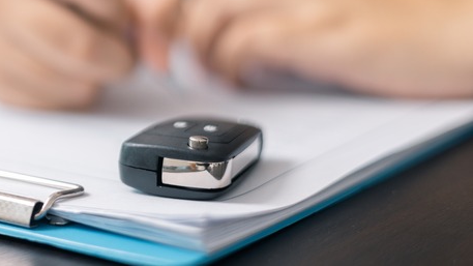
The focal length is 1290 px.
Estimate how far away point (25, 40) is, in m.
0.559
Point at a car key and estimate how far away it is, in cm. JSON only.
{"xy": [189, 156], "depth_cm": 43.3}
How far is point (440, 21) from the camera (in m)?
0.580
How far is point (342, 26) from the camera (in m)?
0.579
